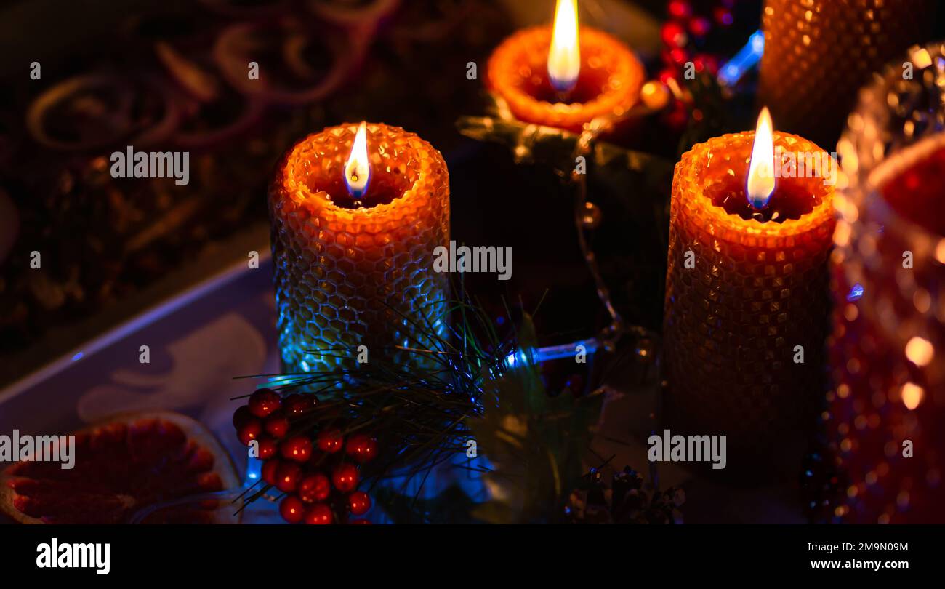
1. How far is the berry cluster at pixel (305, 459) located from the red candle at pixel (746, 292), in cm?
The distance is about 13.2cm.
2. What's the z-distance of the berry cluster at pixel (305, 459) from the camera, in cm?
That's 46.2cm.
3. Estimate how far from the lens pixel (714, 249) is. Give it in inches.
Roughly 17.7in.
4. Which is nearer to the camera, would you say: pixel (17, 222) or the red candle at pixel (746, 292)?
The nearer one is the red candle at pixel (746, 292).
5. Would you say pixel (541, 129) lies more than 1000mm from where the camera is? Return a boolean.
false
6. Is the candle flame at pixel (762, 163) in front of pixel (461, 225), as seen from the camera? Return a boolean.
true
